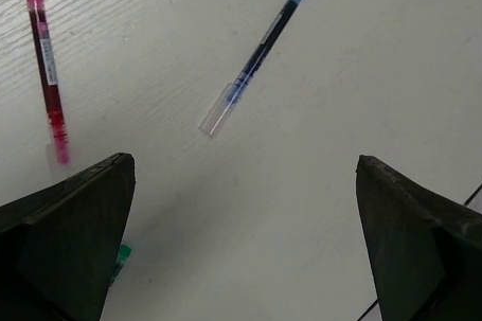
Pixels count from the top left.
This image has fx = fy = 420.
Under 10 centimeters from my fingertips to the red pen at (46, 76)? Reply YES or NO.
NO
